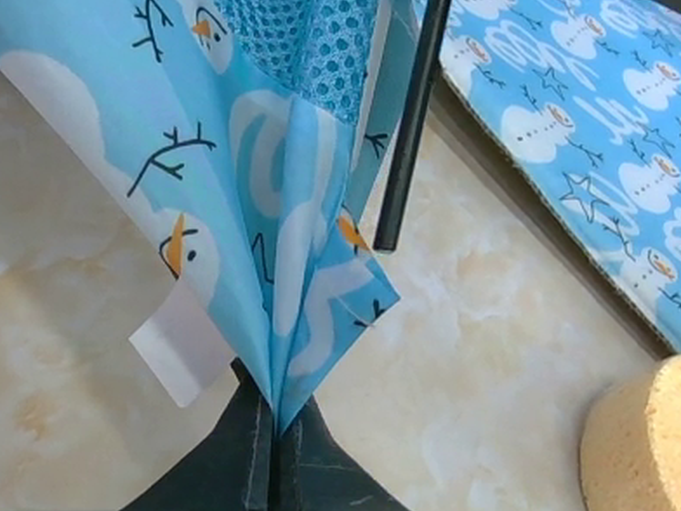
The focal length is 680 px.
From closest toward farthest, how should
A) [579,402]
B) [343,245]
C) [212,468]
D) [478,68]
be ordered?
1. [212,468]
2. [343,245]
3. [579,402]
4. [478,68]

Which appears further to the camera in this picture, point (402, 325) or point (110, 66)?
point (402, 325)

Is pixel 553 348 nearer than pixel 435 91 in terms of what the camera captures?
Yes

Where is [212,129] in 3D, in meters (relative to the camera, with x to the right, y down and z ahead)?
(-0.024, -0.023, 0.128)

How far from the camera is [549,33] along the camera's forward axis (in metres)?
0.439

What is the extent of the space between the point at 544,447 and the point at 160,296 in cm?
16.6

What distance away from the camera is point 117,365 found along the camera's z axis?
0.742 feet

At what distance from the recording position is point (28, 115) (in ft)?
0.886

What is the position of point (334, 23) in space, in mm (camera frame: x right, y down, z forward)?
(-1, -41, 126)

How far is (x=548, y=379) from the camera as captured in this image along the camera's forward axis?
30.1cm

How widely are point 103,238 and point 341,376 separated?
105mm

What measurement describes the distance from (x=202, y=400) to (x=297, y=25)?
14.1 cm

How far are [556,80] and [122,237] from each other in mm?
272

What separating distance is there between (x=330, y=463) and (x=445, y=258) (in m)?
0.230

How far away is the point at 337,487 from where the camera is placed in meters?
0.086

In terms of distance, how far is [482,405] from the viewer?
0.279m

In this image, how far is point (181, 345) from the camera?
0.148 m

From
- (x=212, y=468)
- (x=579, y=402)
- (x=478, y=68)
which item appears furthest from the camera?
(x=478, y=68)

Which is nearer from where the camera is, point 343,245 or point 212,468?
point 212,468

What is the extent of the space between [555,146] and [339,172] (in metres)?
0.268

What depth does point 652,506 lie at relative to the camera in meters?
0.245

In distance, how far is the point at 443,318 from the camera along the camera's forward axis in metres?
0.297

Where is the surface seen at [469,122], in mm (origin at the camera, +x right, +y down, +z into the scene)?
(69, -71, 383)
